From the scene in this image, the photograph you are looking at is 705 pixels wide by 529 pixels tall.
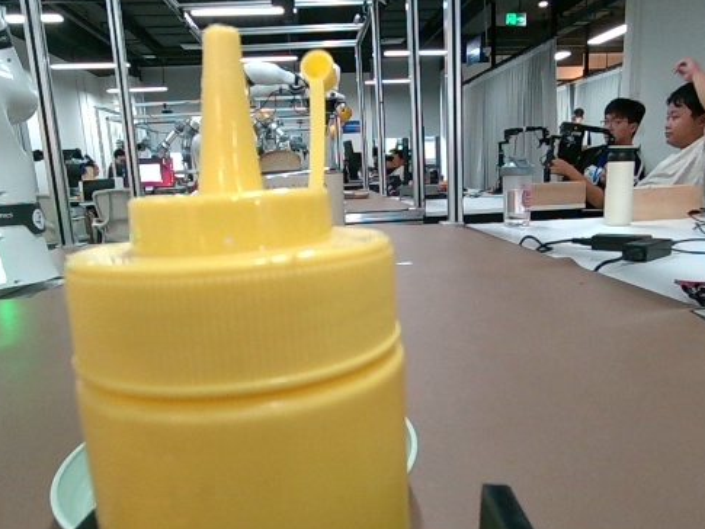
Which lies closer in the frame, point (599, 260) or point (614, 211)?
point (599, 260)

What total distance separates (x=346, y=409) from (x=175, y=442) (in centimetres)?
2.8

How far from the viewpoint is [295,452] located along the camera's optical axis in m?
0.091

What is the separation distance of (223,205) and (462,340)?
0.509 meters

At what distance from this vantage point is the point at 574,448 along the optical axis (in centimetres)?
34.6

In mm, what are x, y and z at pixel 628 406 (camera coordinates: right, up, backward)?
(201, -103, -401)

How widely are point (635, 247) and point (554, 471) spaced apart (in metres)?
0.798

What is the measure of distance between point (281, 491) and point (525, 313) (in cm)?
62.1

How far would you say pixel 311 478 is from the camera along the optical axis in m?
0.093

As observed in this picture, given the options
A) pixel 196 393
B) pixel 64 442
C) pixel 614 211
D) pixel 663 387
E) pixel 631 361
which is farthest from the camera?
pixel 614 211

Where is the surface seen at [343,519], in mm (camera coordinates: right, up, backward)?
(-2, -45, -97)

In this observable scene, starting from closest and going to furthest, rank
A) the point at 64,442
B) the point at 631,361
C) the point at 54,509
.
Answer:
the point at 54,509 < the point at 64,442 < the point at 631,361

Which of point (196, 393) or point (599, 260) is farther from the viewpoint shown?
point (599, 260)

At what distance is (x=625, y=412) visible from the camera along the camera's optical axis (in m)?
0.394

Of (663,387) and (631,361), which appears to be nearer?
(663,387)

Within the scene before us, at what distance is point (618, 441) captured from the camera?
13.83 inches

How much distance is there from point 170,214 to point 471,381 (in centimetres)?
40.9

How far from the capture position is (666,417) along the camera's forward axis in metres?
0.380

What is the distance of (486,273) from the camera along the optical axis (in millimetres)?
920

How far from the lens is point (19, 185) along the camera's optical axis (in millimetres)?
985

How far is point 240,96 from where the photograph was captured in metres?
0.111

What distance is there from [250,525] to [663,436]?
34.9 cm

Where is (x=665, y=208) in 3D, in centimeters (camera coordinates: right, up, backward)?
(90.5, 16.1, -161.8)
